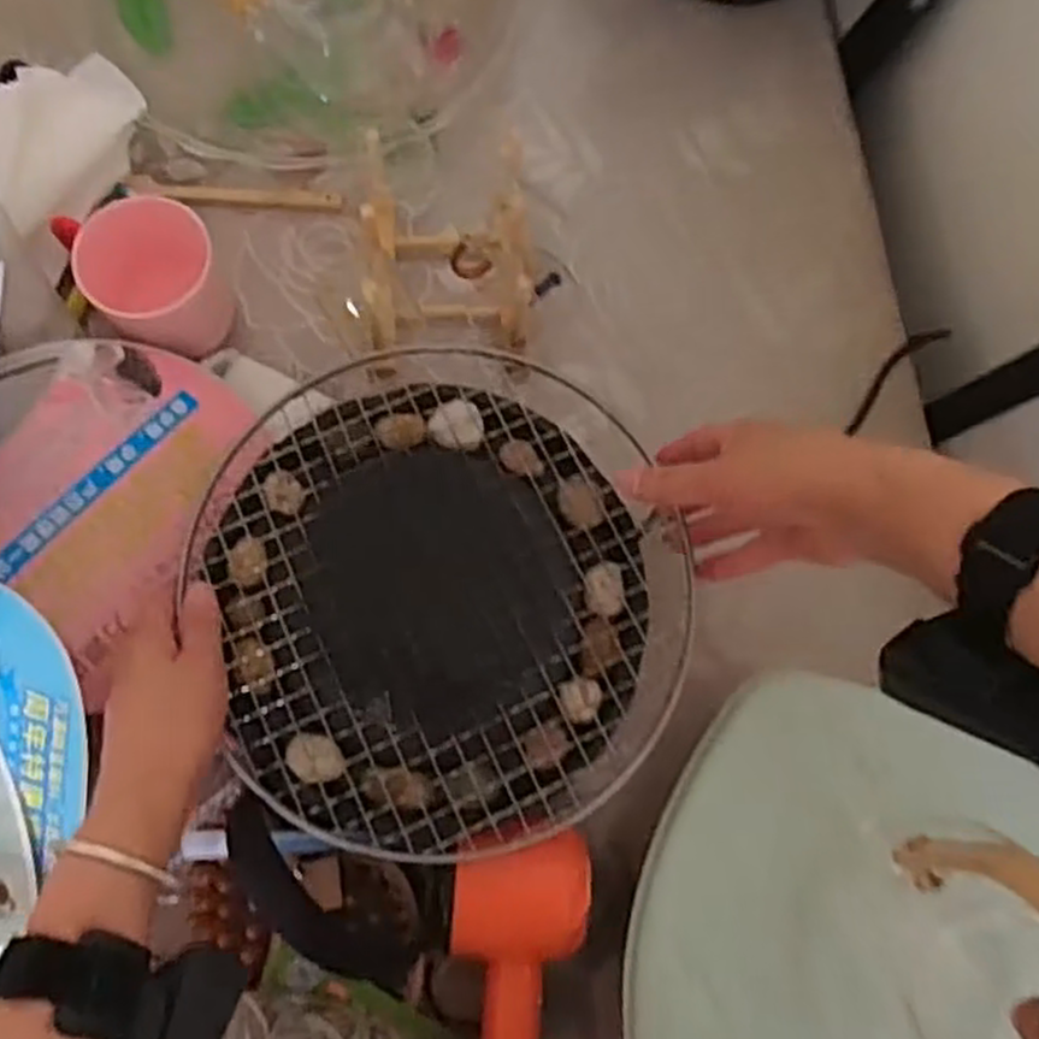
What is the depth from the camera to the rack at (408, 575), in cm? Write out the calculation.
Opposite edges: (437, 348), (437, 864)
Physical size across the view ≈ 28.3 cm
Size in the image = 864 - 348 = 516 px
Focal length ≈ 950 px
Distance = focal length × physical size / size in the image = 950 × 28.3 / 516 = 52.1 cm
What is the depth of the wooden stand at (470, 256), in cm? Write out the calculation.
Opposite edges: (509, 136), (509, 351)
Physical size across the view ≈ 14.2 cm
Size in the image = 351 - 136 = 215 px
Distance = focal length × physical size / size in the image = 950 × 14.2 / 215 = 62.7 cm
